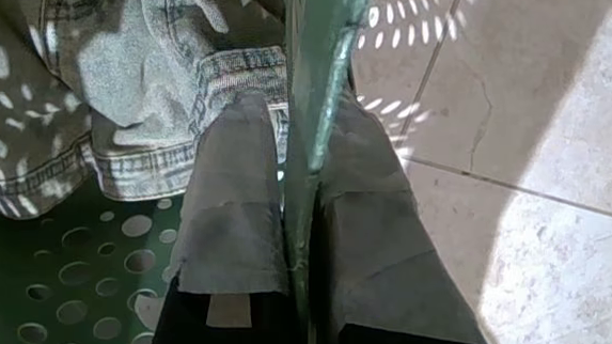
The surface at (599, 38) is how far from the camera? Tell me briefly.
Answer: In this image, the depth of the surface at (599, 38) is roughly 20.7 inches.
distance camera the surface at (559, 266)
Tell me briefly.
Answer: The surface at (559, 266) appears at a camera distance of 24.5 inches.
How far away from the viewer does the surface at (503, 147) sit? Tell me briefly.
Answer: From the lens, the surface at (503, 147) is about 22.2 inches away.
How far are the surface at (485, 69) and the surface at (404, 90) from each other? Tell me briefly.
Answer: distance from the surface at (485, 69) to the surface at (404, 90) is roughly 2.5 inches
